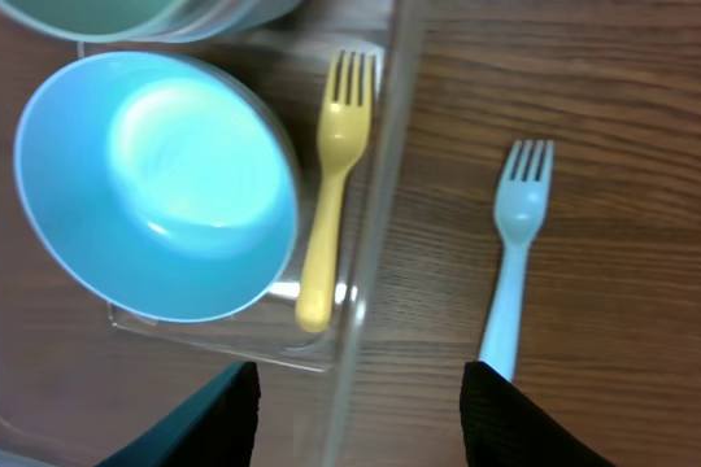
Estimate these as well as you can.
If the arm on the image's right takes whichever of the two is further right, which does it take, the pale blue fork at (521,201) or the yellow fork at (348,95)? The pale blue fork.
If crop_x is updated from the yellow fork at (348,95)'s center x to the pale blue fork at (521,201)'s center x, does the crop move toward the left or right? Right.
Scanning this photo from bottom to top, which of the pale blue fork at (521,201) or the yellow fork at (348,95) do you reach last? The yellow fork.
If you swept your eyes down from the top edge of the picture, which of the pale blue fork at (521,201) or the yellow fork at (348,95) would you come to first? The yellow fork.
